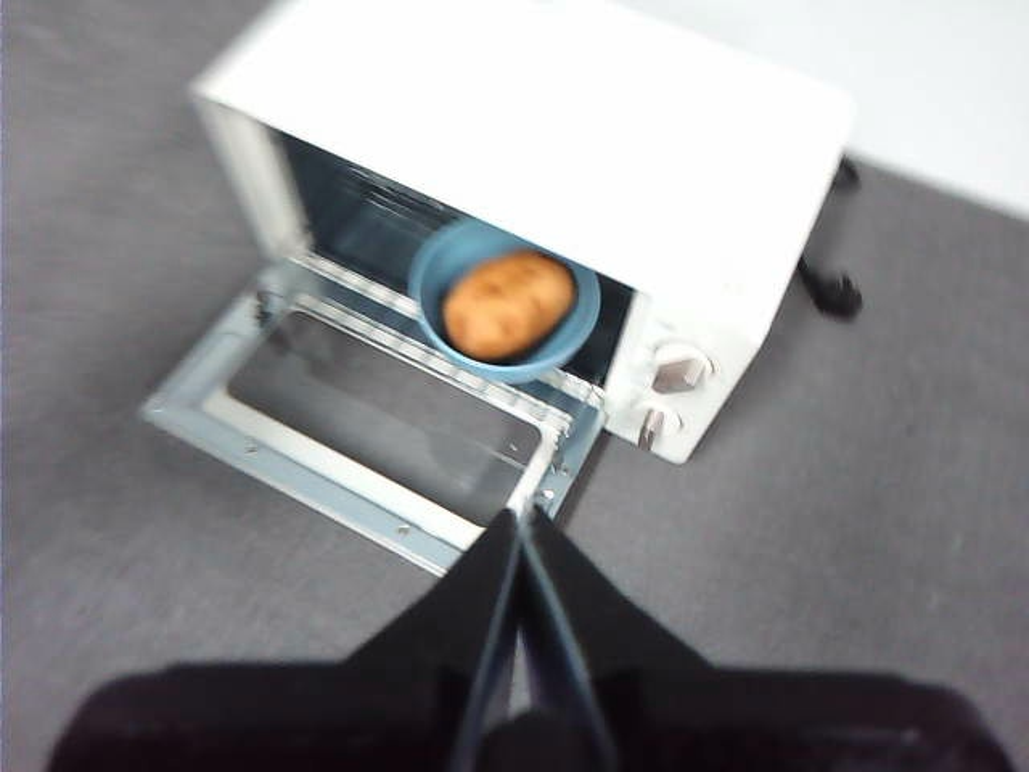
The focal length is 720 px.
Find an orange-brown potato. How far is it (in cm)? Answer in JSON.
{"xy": [510, 304], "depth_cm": 45.7}
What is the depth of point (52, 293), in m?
0.600
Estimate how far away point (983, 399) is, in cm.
60.7
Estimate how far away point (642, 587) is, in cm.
51.8
